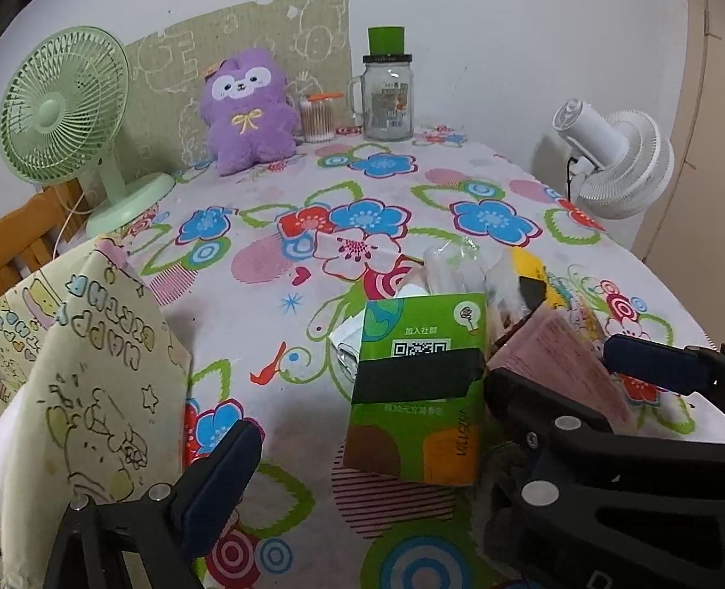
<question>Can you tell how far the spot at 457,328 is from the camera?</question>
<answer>Roughly 4.6 inches from the viewpoint.</answer>
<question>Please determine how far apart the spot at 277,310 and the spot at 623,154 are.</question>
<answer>Somewhere around 28.2 inches.</answer>
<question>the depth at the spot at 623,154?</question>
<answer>Its depth is about 18.7 inches.</answer>
